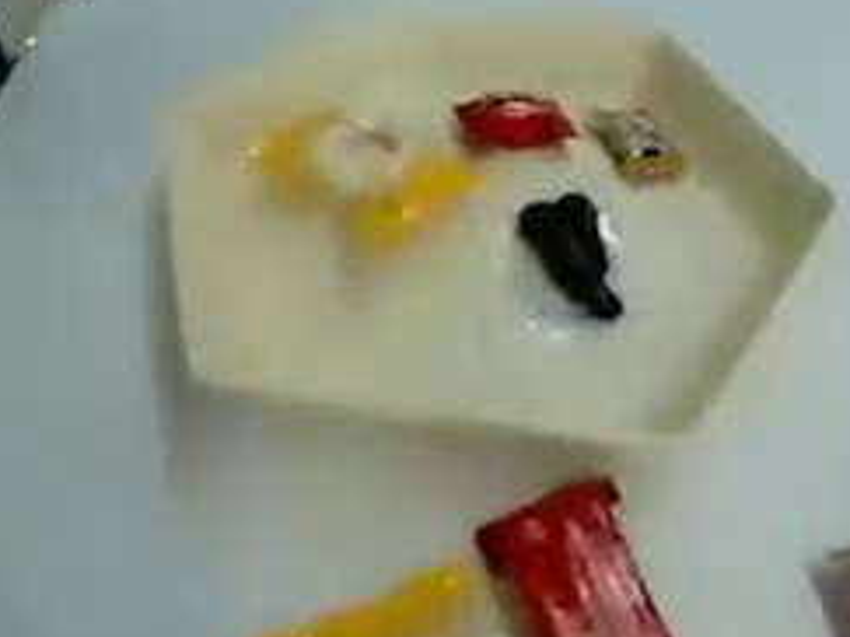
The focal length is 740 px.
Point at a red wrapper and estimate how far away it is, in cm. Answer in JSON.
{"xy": [561, 551], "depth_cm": 15.9}
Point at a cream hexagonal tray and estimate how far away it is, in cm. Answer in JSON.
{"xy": [442, 327], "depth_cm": 21.0}
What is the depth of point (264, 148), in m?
0.225
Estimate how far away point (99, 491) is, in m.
0.178
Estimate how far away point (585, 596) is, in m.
0.153
